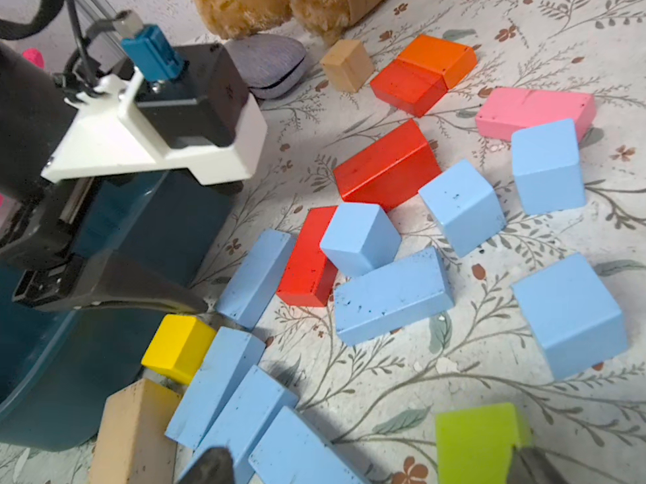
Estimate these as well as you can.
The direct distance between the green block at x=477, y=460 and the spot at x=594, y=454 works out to 0.05m.
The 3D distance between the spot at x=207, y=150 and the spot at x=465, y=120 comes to 0.18m.
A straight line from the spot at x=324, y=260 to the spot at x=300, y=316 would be 0.03m long.
